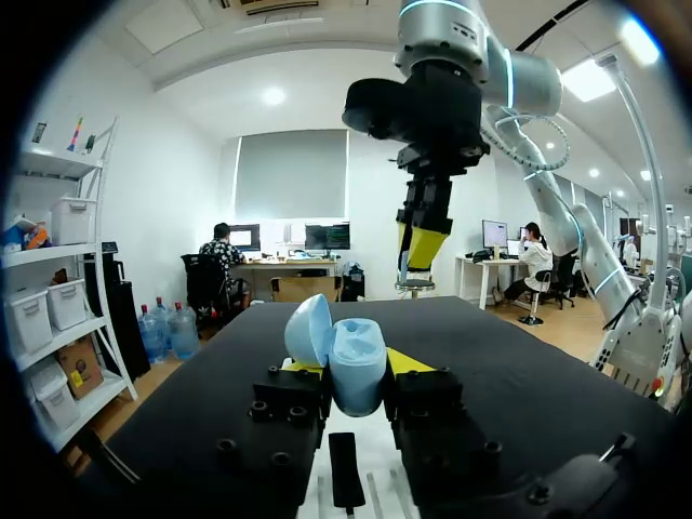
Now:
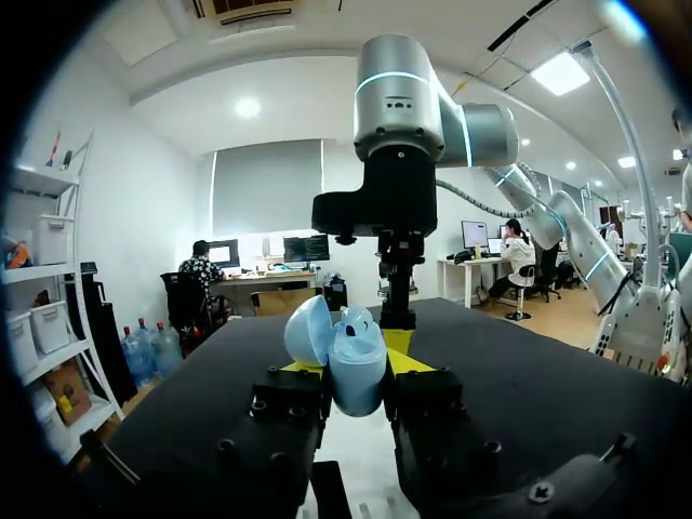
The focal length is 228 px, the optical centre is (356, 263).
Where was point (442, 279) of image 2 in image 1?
[459, 277]
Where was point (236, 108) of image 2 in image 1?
[261, 96]
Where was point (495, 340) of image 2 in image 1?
[502, 342]
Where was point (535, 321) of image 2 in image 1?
[546, 327]
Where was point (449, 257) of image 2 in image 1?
[467, 256]
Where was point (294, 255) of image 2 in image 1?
[315, 243]
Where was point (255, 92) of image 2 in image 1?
[281, 81]
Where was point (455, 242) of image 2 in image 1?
[475, 241]
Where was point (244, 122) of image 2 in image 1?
[270, 110]
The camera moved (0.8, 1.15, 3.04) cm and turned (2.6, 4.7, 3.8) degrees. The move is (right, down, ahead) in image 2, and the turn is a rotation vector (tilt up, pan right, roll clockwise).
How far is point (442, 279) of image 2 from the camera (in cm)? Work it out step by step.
Match in image 1: (459, 277)
Lens distortion: too large to triangulate
Depth by eye ≈ 284.6 cm
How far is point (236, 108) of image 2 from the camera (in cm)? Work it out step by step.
Match in image 1: (261, 96)
Lens distortion: too large to triangulate
Depth by eye ≈ 171.5 cm
